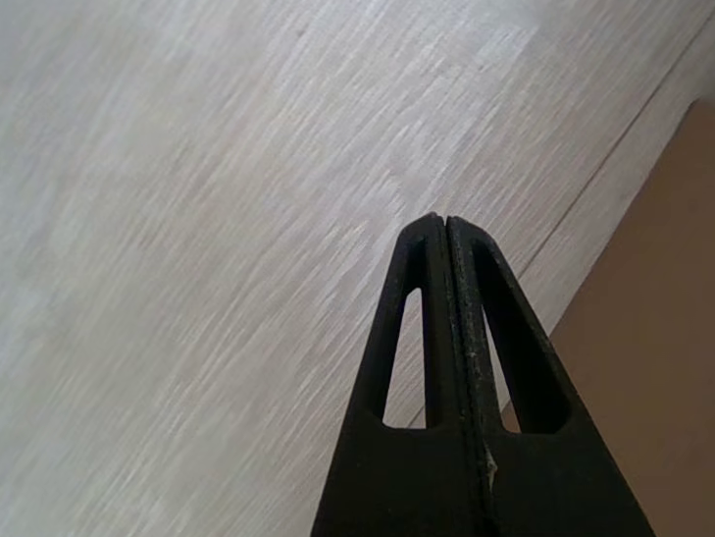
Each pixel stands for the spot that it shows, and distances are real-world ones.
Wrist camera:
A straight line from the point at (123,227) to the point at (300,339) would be 7.5 centimeters long.
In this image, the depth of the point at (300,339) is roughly 24.6 centimeters.
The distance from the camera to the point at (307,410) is 26.0 centimeters.
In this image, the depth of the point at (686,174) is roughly 21.9 centimeters.
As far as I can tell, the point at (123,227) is 22.2 centimeters from the camera.
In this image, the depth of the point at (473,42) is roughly 20.7 centimeters.
